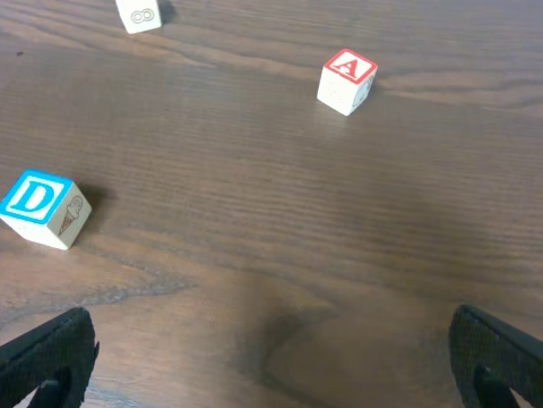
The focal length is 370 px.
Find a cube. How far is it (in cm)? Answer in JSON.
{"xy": [44, 209], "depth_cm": 19.1}
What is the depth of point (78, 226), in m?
0.215
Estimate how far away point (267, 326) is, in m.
0.196
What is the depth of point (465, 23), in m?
0.352
